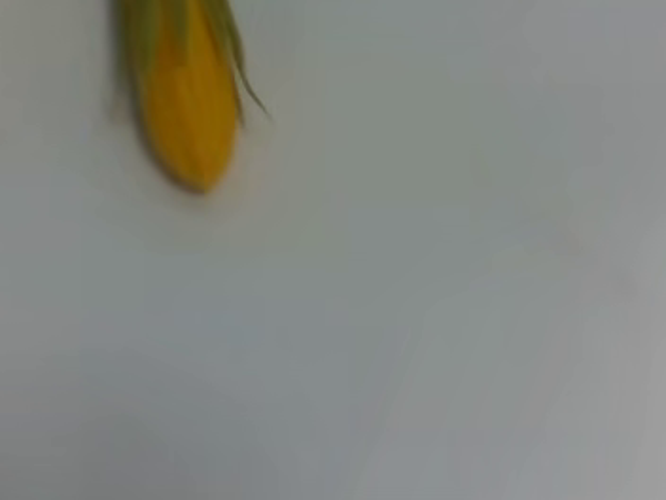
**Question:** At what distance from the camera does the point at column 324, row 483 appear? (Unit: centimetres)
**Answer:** 36.7 cm

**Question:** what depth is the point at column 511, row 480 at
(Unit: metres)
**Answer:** 0.368 m

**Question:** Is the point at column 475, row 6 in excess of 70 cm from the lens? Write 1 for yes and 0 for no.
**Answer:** 0

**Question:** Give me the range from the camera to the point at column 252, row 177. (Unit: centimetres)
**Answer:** 44.0 cm

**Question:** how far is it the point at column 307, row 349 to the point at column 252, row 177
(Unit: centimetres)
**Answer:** 8.0 cm

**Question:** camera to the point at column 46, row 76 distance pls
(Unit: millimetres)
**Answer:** 473 mm

